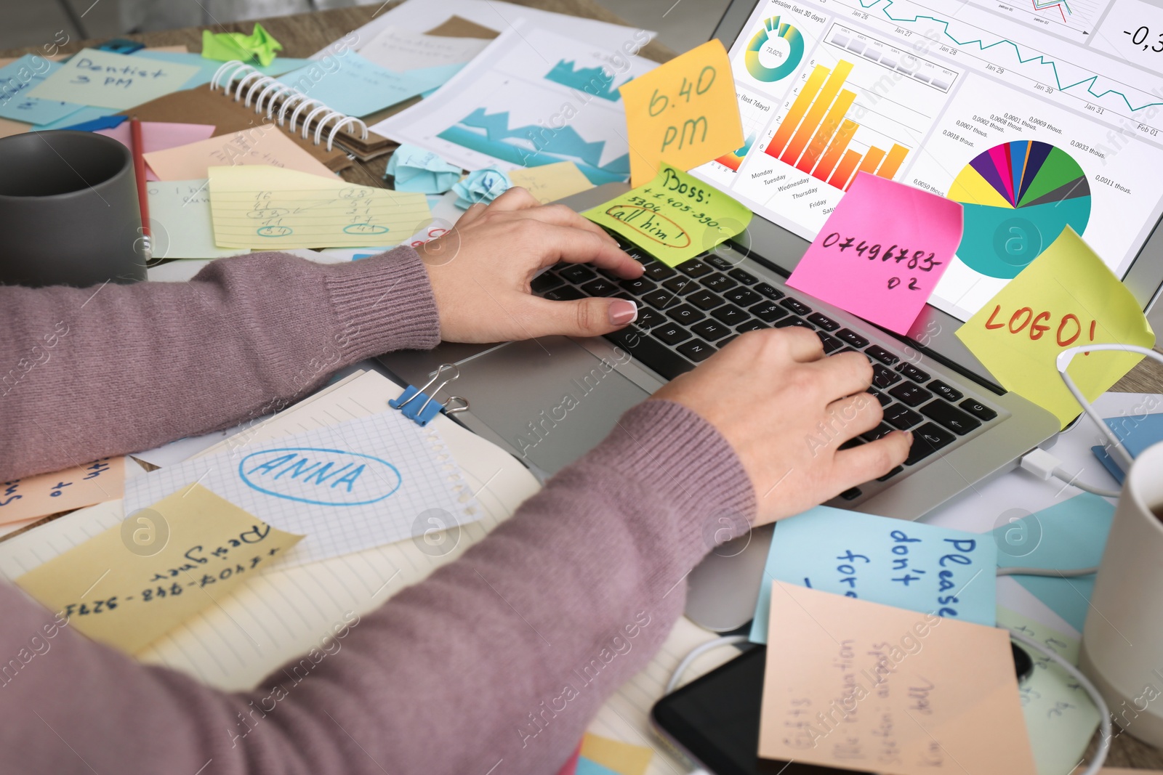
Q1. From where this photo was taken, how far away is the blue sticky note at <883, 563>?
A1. about 16.3 inches

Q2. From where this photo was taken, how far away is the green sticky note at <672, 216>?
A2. about 23.0 inches

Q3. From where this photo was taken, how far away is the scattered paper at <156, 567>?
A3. about 15.8 inches

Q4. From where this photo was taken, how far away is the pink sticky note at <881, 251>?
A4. about 20.4 inches

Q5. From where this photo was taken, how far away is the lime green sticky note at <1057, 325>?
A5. about 18.2 inches

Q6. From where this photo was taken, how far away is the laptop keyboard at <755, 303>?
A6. about 21.1 inches

